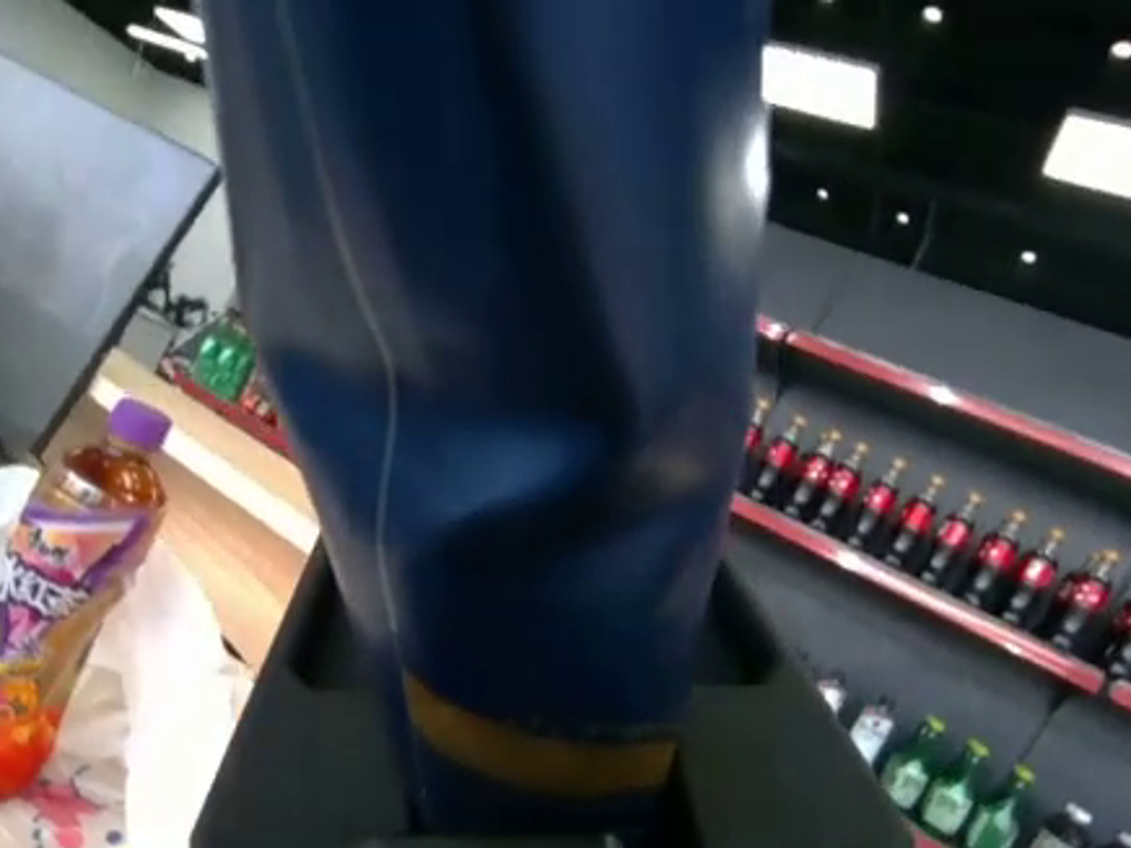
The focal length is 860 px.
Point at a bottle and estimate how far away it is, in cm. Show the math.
Position in the image: (84, 535)
Endpoints: (0, 579), (100, 628)
Span in the image = sqrt((100 - 0)^2 + (628 - 579)^2) = 111 px
True span ≈ 5.4 cm
Distance from the camera = focal length * true span / span in the image = 860 * 5.4 / 111 = 41.8 cm
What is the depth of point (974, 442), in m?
1.93
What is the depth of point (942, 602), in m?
1.77
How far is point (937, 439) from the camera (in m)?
1.96
